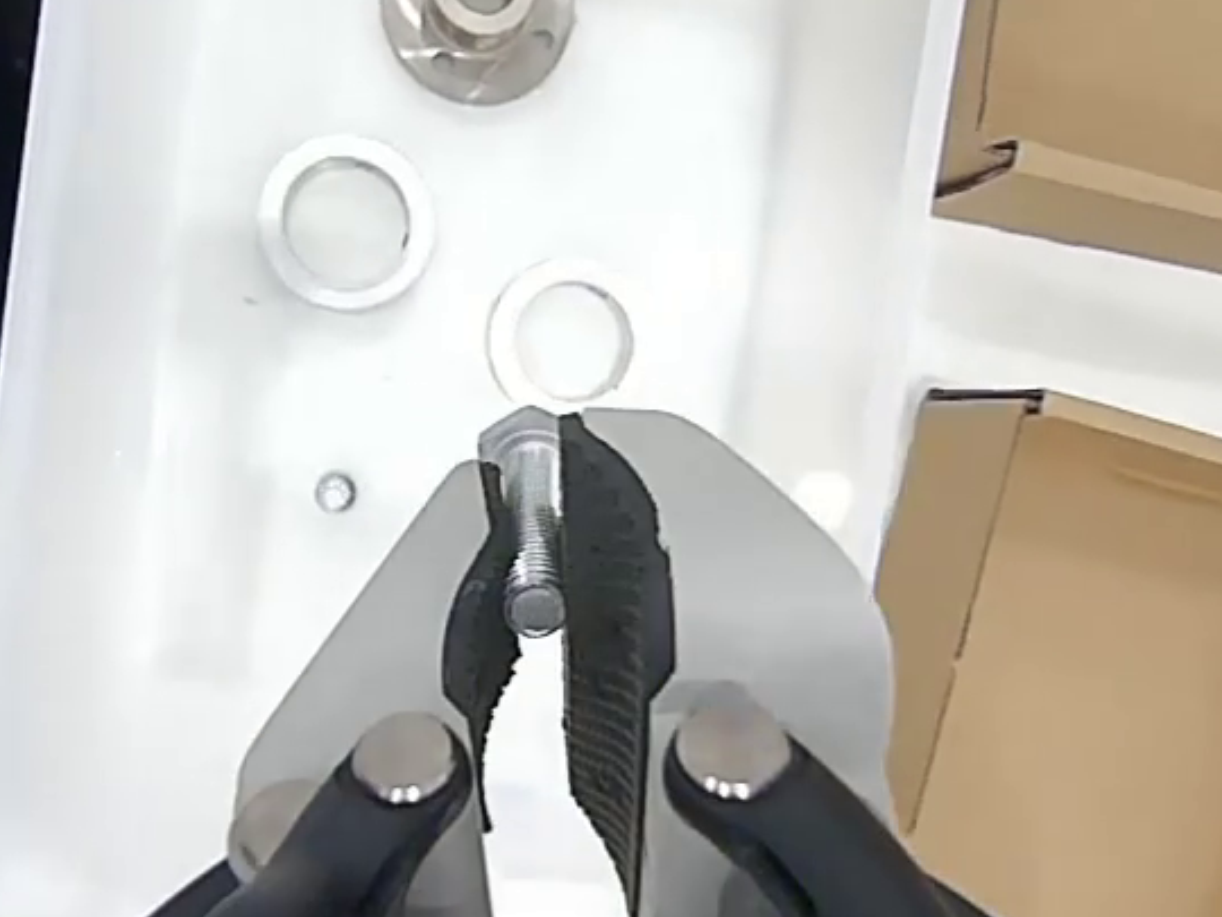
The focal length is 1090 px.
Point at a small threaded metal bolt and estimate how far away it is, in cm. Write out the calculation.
Position in the image: (526, 442)
Endpoints: (515, 414), (542, 634)
Span in the image = √((542 - 515)² + (634 - 414)²) = 222 px
Actual span ≈ 2.6 cm
Distance = focal length × actual span / span in the image = 1090 × 2.6 / 222 = 12.8 cm
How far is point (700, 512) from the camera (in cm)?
10.7
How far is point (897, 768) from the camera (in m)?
0.322
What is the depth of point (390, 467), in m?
0.329
